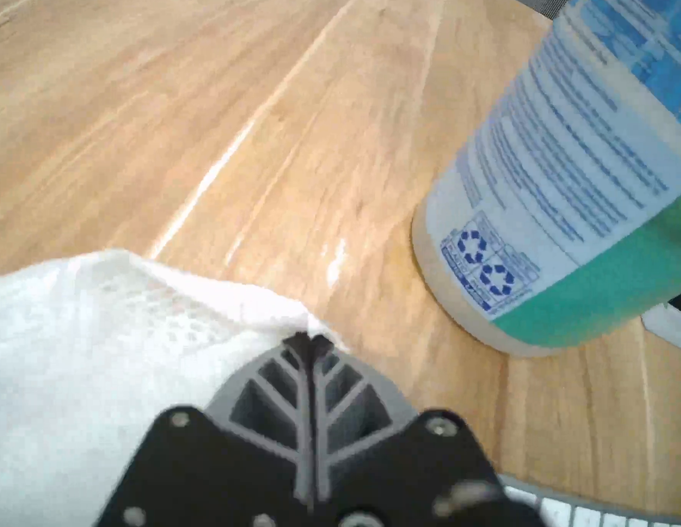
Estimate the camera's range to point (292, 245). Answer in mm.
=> Maybe 164mm.
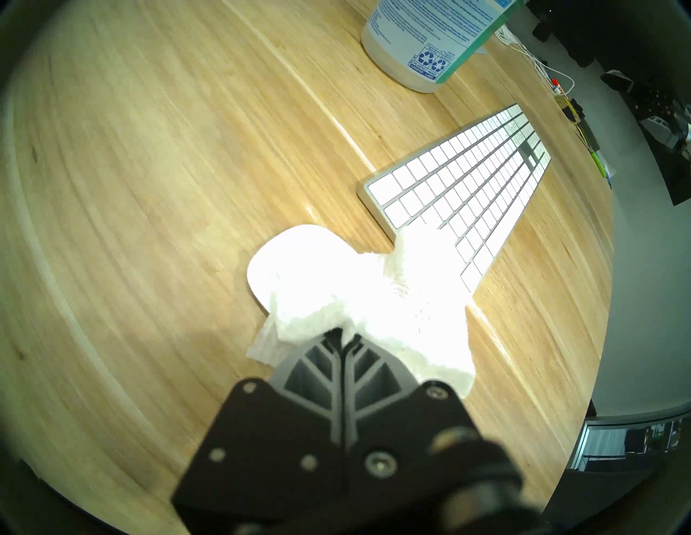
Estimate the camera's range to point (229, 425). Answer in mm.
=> Maybe 61mm.
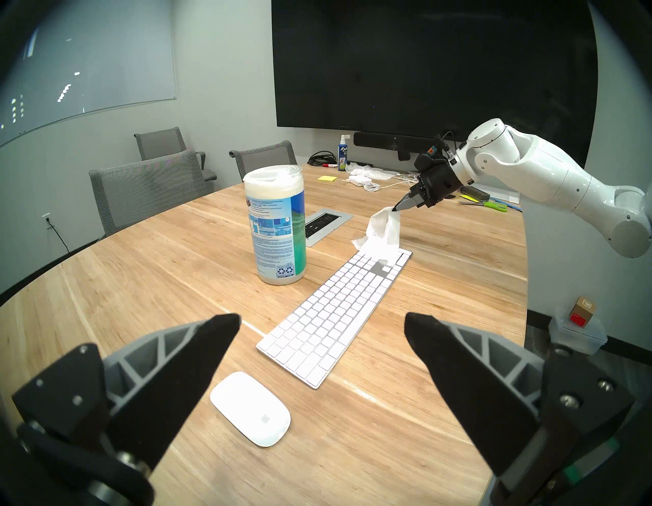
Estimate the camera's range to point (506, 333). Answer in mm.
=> Maybe 389mm.
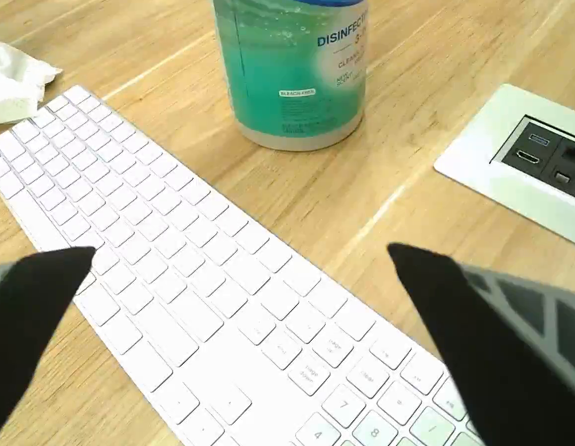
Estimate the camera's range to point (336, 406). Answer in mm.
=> Maybe 246mm.
